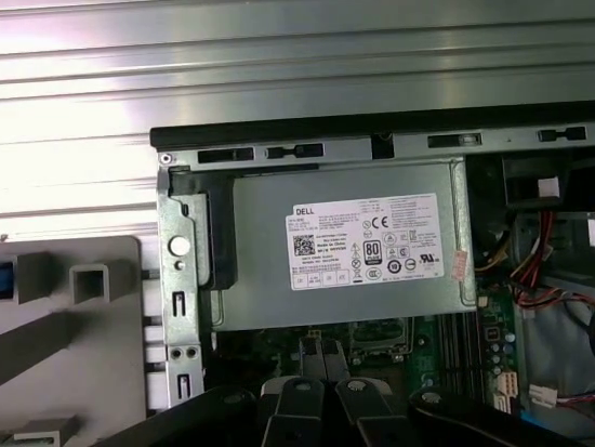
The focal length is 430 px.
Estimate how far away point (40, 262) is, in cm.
35.1
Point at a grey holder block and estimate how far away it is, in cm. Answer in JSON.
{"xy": [107, 279], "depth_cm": 32.5}
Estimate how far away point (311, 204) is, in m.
0.22
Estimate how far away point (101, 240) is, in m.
0.37
